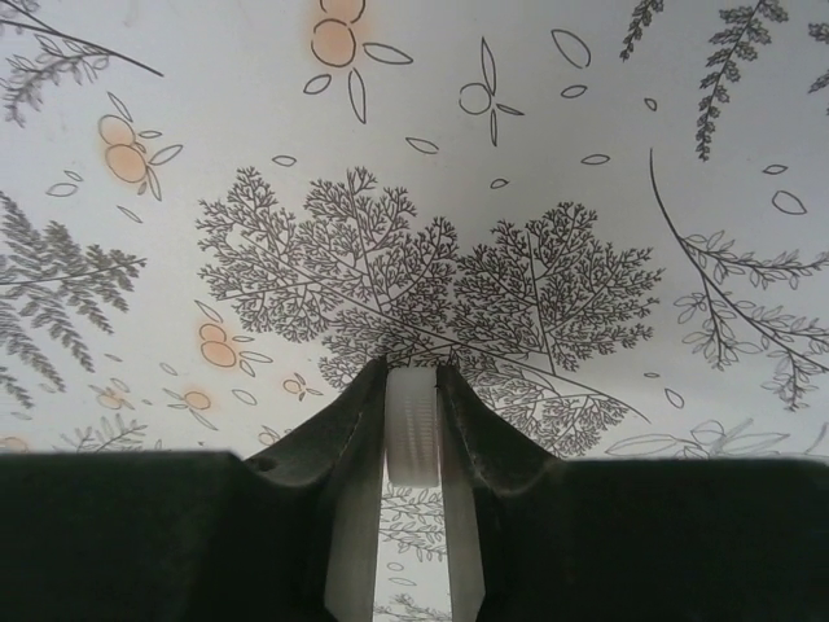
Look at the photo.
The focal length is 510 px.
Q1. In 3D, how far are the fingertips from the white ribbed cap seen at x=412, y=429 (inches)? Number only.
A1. 0.7

